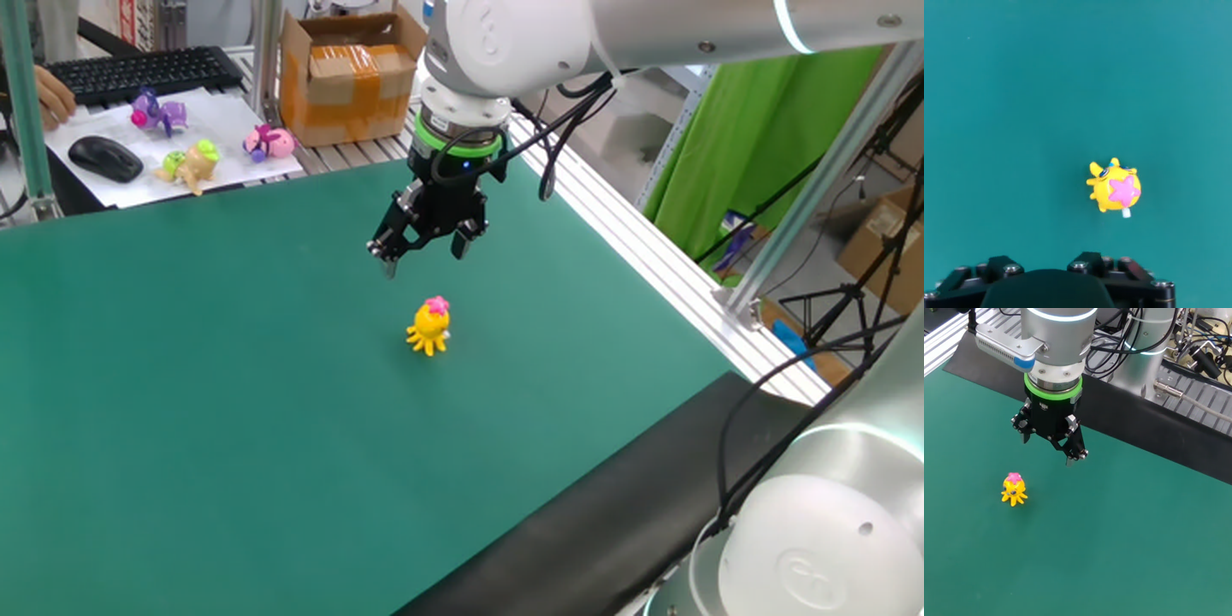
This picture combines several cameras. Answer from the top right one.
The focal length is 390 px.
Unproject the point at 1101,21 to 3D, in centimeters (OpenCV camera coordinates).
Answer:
(2.5, -14.4, 42.9)

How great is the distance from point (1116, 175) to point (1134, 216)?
0.179ft

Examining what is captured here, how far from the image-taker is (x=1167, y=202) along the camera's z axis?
0.43 m

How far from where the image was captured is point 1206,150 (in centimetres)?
44.0

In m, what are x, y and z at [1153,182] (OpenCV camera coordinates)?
(0.083, 0.032, 0.434)

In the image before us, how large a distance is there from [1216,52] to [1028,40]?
0.21 meters

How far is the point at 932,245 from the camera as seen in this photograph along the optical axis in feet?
1.39

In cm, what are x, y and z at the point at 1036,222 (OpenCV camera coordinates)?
(-4.6, 7.7, 42.7)

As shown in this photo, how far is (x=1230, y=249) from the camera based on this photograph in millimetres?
436

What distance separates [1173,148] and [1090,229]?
0.420 ft

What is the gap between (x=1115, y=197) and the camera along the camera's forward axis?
40.8 centimetres

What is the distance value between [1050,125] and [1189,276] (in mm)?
226

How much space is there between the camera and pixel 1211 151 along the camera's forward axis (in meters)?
0.44

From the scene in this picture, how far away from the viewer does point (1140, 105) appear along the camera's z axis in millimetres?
435

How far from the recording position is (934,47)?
1.366 ft

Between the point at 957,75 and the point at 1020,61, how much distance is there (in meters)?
0.07

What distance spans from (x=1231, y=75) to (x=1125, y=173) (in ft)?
0.53

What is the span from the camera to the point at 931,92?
41.8cm
